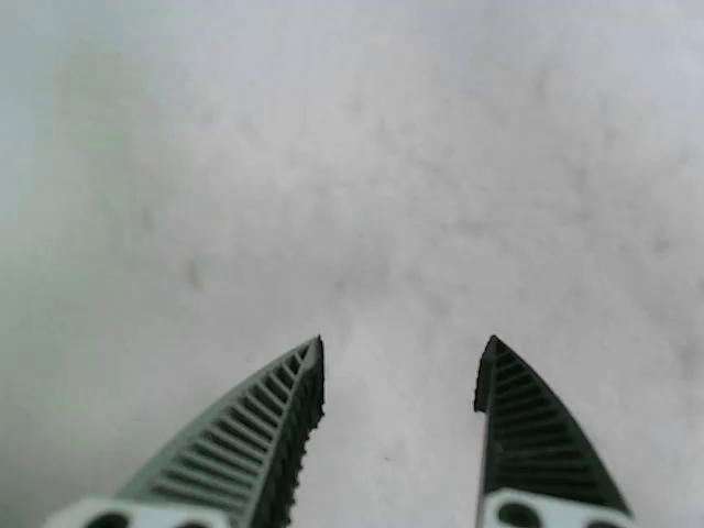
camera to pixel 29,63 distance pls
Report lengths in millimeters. Approximately 165 mm.
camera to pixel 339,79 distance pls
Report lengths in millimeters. Approximately 158 mm.
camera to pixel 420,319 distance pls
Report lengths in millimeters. Approximately 152 mm.
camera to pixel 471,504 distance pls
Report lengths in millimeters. Approximately 147 mm.
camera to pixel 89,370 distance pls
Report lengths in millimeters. Approximately 158 mm.
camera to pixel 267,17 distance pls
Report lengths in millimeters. Approximately 160 mm.
